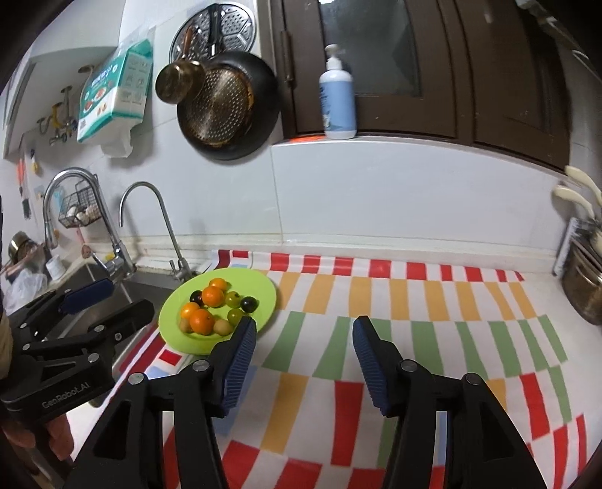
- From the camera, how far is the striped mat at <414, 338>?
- ~11.9in
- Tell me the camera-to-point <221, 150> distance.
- ~15.2in
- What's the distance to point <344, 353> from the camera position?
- ~11.7in
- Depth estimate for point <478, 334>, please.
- ~11.0in
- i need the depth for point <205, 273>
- ~18.2in
